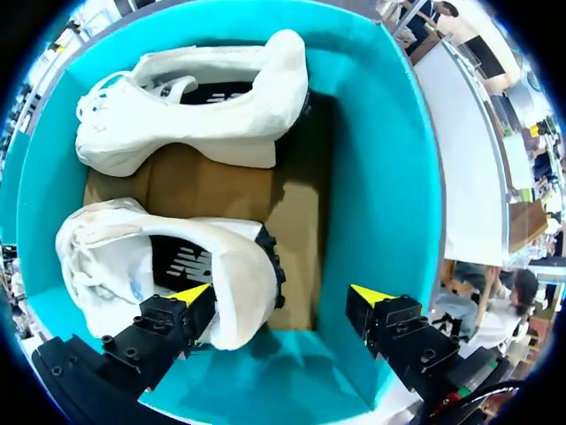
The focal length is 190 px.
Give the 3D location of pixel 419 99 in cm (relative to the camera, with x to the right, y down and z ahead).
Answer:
(7.8, -6.6, 6.8)

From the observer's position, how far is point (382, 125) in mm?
105

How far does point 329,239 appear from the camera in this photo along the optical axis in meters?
0.19

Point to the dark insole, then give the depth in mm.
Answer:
(189,261), 142 mm

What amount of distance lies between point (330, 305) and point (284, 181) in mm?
136

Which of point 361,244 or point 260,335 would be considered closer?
point 361,244

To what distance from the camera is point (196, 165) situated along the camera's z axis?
18.4 cm

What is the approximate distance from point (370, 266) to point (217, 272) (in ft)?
0.32

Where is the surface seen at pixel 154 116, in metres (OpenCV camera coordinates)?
(-0.087, -0.068, 0.092)

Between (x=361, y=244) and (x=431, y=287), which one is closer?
(x=431, y=287)

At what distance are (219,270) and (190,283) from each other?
84mm

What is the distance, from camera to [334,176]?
0.631ft

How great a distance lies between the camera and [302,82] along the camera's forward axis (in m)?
0.10

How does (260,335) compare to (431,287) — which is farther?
(260,335)

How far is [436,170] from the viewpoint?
0.07 metres

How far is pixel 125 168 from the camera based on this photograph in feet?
0.49

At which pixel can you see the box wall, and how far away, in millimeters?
[388, 177], 102 millimeters

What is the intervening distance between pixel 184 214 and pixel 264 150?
107 millimetres

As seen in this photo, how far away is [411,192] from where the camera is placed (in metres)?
0.08
